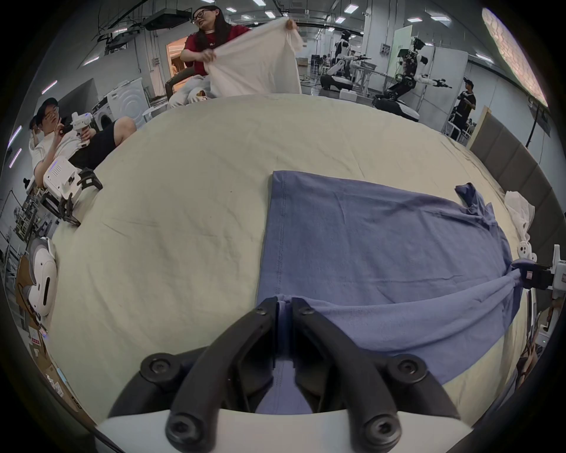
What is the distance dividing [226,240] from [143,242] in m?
0.129

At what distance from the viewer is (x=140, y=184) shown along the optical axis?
9.87 inches

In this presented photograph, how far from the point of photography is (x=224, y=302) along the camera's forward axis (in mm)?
146

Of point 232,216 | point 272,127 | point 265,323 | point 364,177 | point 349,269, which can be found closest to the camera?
point 265,323

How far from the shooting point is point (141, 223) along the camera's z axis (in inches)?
7.72

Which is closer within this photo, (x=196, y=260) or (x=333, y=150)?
(x=196, y=260)

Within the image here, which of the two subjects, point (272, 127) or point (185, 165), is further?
point (272, 127)

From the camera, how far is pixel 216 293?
5.90 inches

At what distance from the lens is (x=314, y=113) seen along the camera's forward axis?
438 millimetres

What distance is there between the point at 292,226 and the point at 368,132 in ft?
1.274

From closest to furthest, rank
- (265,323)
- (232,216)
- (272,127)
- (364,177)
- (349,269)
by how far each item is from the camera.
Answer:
(265,323), (349,269), (232,216), (364,177), (272,127)

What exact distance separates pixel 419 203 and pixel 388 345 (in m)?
0.227

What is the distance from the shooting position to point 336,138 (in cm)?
33.5

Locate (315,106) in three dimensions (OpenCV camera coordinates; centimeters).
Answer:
(11.4, -42.6, 48.6)

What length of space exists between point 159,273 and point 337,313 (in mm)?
194

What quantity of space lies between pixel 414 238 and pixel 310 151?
0.231 metres

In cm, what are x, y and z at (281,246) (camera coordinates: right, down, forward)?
(-0.2, 2.1, 17.9)

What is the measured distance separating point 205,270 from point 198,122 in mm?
490

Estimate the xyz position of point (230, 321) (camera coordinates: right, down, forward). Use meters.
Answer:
(-0.050, 0.088, 0.136)

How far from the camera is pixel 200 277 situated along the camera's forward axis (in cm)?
15.8

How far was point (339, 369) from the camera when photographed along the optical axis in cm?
4.5

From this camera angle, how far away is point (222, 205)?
214mm

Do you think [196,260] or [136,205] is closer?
[196,260]
